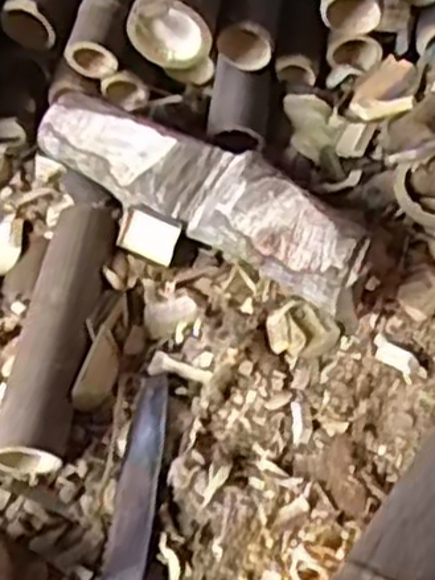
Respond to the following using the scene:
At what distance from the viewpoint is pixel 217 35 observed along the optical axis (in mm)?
801

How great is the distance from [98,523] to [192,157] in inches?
11.54

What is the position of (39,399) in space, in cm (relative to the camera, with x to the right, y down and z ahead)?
(-12.7, 7.8, 67.3)

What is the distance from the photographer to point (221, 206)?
710 mm

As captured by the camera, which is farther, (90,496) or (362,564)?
(90,496)

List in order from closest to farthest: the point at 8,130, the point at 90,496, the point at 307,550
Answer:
the point at 307,550
the point at 90,496
the point at 8,130

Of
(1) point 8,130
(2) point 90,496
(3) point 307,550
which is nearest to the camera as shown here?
(3) point 307,550

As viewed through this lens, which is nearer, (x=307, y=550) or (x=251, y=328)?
(x=307, y=550)

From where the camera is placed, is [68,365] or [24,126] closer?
[68,365]

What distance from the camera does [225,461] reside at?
652 mm

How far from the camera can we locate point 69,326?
71.2cm

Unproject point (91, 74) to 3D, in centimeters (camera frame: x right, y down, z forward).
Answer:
(-11.9, -20.5, 85.1)

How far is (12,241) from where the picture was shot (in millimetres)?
798

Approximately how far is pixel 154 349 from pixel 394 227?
219 millimetres

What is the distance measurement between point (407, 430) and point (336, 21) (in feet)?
1.215

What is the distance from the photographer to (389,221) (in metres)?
0.731

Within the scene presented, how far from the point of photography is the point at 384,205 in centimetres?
73.3

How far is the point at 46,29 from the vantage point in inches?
33.67

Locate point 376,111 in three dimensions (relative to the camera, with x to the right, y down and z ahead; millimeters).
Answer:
(147, -166, 810)

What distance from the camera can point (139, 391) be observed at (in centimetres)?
71.0

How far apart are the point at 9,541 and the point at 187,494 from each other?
4.75 inches

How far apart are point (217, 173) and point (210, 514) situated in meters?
0.276

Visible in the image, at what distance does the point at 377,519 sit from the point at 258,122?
38.3 centimetres
